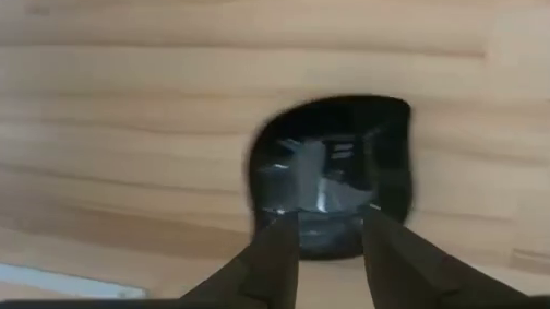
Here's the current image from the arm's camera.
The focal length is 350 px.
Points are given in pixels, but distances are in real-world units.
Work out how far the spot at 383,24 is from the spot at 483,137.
About 3.2 inches.

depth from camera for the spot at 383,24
The camera is 7.5 inches from the spot at 383,24.

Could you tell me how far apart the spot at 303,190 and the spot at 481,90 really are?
Roughly 4.2 inches.

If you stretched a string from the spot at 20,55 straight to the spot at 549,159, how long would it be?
Around 13.6 inches, point to point.

